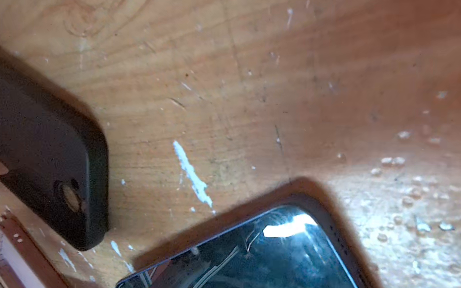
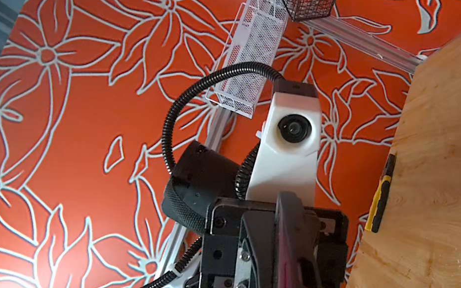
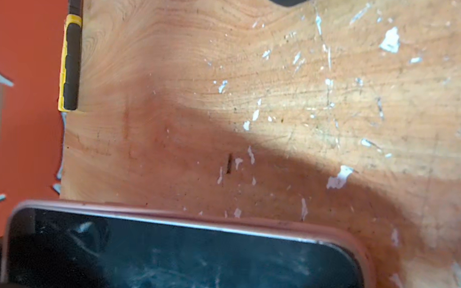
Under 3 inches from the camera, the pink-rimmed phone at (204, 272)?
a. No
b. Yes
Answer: a
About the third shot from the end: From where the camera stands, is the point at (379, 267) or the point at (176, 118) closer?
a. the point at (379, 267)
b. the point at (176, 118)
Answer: a
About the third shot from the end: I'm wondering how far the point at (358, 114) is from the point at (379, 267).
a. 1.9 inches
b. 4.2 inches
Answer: a
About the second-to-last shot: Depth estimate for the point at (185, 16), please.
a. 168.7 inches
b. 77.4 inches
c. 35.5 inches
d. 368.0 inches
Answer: c
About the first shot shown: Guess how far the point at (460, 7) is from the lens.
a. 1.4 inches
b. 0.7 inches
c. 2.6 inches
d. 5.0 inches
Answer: c
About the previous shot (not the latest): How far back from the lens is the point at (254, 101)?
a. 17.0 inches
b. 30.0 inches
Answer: b
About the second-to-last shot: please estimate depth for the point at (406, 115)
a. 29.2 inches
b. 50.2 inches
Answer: a
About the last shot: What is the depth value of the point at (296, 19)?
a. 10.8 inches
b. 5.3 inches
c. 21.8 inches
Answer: b
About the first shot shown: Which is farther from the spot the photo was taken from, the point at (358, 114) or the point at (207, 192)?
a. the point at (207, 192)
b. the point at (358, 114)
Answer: a
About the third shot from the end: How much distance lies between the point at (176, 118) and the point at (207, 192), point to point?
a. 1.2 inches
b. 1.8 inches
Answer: a
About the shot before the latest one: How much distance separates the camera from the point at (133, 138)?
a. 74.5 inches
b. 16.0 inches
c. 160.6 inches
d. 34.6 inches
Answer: d
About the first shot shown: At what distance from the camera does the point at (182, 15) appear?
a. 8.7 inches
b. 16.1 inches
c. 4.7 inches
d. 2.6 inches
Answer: c
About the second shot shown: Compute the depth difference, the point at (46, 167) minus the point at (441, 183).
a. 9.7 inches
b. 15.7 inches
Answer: b
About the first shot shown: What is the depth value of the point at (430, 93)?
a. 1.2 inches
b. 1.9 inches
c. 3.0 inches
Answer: c
